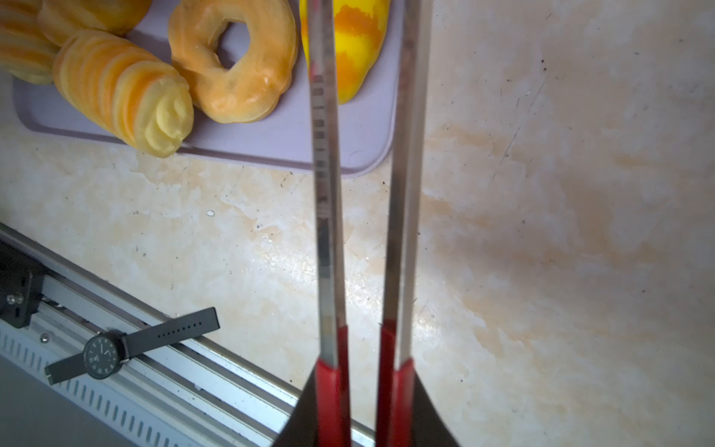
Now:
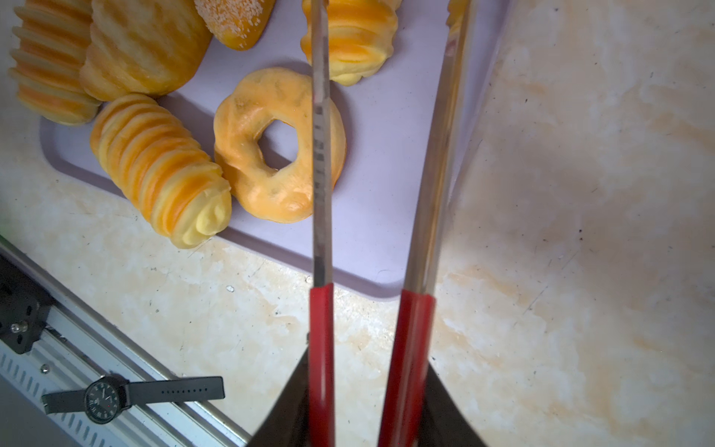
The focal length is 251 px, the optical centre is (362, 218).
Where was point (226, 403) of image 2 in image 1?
[221, 333]
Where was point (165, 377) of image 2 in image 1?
[161, 321]
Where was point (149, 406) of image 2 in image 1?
[147, 354]
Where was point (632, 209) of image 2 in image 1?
[590, 25]
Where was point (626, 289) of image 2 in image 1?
[600, 110]
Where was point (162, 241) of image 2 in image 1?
[141, 182]
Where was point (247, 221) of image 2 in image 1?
[215, 137]
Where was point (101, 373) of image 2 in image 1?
[98, 332]
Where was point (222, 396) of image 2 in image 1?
[217, 326]
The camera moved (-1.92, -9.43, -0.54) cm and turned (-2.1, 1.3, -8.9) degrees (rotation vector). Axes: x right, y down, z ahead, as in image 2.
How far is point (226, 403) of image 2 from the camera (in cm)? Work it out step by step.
Match in image 1: (221, 333)
Lens distortion: small, but non-square pixels can throw off triangulation
Estimated depth ~ 23.7 cm
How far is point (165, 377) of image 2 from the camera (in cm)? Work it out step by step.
Match in image 1: (161, 321)
Lens distortion: small, but non-square pixels can throw off triangulation
Estimated depth ~ 24.7 cm
